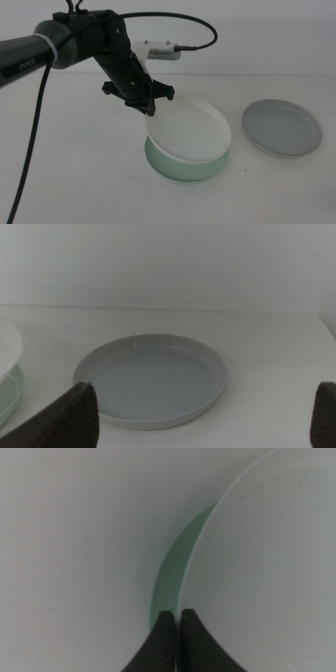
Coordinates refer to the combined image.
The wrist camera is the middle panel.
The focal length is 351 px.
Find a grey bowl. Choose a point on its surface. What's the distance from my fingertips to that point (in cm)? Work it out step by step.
Where the fingertips would meet: pixel (203, 412), depth ≈ 11.9 cm
Grey bowl: pixel (150, 380), depth ≈ 44.7 cm
Forward = object depth − fingertip depth = 44.7 − 11.9 = 32.8 cm
Right of the fingertips ≈ -4.8 cm
Down from the fingertips ≈ 4.8 cm
Distance = √(forward² + right² + down²) = √(32.8² + (-4.8)² + 4.8²) = 33.5 cm
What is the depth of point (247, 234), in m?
0.593
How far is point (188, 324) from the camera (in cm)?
60.8
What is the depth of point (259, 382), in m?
0.450
